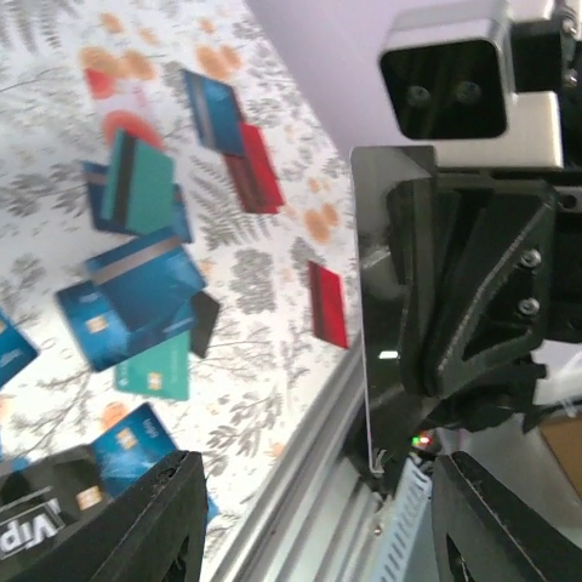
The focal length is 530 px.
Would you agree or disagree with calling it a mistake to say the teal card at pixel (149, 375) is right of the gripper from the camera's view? agree
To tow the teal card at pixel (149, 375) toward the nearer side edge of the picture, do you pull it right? no
